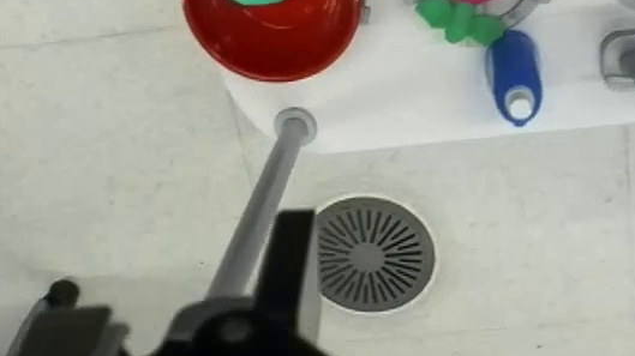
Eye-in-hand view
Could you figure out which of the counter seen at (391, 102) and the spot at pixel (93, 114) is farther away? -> spot at pixel (93, 114)
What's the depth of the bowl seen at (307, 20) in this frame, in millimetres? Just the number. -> 813
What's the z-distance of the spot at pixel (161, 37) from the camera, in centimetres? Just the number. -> 137.1
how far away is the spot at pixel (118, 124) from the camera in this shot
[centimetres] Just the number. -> 144.8
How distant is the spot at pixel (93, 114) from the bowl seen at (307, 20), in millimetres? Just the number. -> 725
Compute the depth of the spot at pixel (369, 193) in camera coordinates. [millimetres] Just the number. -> 1405
